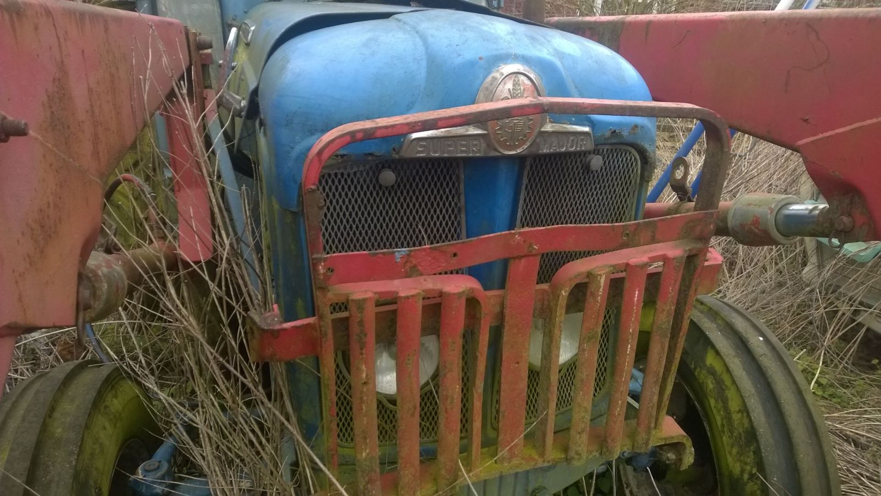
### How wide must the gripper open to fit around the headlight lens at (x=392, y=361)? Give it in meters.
Something like 0.12 m.

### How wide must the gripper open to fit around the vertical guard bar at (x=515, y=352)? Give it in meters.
Something like 0.04 m.

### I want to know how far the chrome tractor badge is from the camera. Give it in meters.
Close to 1.30 m.

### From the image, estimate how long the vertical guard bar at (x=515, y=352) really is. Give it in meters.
0.34 m or so.

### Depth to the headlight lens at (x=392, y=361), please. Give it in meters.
It's roughly 1.43 m from the lens.

